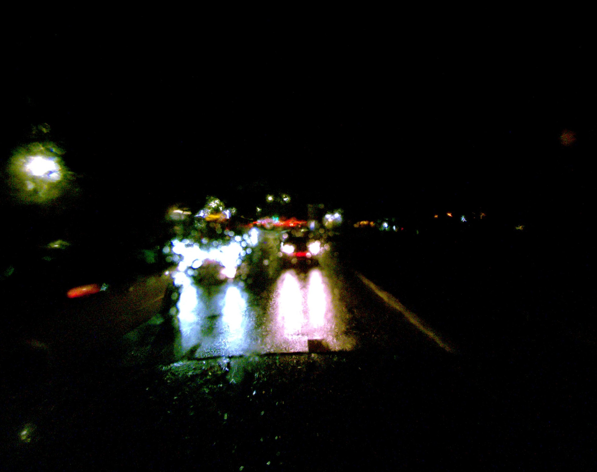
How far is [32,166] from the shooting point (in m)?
10.9

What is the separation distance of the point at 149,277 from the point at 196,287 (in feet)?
14.2

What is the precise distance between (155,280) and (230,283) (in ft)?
12.9

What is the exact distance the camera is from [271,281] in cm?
787

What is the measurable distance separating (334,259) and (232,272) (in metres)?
5.00

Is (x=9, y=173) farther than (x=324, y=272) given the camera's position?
Yes

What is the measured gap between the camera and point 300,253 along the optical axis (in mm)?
10565

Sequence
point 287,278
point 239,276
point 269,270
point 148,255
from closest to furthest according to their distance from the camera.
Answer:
point 148,255, point 287,278, point 239,276, point 269,270

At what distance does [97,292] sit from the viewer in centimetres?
267

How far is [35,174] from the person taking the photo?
1102 cm

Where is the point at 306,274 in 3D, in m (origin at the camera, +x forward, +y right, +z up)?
(10.07, 0.34, -1.58)

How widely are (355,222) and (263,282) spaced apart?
68.4 metres

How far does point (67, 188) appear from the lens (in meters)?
12.5

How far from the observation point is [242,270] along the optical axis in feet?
31.6

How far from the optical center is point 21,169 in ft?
34.4

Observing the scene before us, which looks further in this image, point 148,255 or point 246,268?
point 246,268

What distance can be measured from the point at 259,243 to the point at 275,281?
1781cm

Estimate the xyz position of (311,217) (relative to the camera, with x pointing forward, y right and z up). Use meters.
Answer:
(41.75, 2.24, 3.30)

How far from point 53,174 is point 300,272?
12.7 m

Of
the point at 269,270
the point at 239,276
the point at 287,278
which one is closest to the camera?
the point at 287,278

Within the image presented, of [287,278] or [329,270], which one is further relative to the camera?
[329,270]

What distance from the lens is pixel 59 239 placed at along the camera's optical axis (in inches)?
479

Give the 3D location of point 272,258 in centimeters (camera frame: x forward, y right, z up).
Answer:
(1364, -145, -121)
